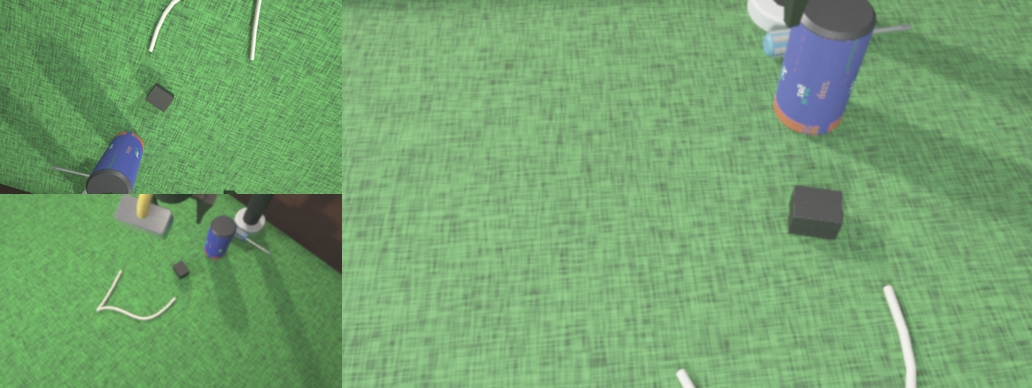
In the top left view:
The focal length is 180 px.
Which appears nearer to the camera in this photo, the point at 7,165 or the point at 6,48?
the point at 6,48

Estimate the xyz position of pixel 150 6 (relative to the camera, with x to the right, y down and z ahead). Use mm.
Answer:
(-34, -150, 304)

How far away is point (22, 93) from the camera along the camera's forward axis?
34.7 cm

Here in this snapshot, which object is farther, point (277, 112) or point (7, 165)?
point (7, 165)

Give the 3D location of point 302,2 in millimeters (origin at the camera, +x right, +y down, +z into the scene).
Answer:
(215, -154, 300)

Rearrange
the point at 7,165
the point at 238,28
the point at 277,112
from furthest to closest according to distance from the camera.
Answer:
the point at 7,165, the point at 277,112, the point at 238,28

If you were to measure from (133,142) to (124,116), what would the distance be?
0.06 metres

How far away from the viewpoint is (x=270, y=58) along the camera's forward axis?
12.79 inches

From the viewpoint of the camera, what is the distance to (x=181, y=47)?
321 millimetres

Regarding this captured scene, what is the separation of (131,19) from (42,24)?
154mm

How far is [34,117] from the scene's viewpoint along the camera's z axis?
0.36 metres

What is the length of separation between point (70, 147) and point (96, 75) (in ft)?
0.54

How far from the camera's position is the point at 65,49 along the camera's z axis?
32.4 centimetres

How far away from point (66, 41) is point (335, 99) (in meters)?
0.50

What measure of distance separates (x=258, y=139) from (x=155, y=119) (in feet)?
0.69

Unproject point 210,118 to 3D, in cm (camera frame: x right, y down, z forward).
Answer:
(7.7, 4.1, 35.7)

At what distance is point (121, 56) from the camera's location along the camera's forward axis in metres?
0.33

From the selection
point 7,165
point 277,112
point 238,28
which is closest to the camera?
point 238,28

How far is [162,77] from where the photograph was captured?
33.6 cm

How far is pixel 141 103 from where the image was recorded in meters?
0.35

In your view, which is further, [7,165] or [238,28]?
[7,165]

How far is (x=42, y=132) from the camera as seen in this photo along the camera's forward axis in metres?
0.37

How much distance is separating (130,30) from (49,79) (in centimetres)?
17.6
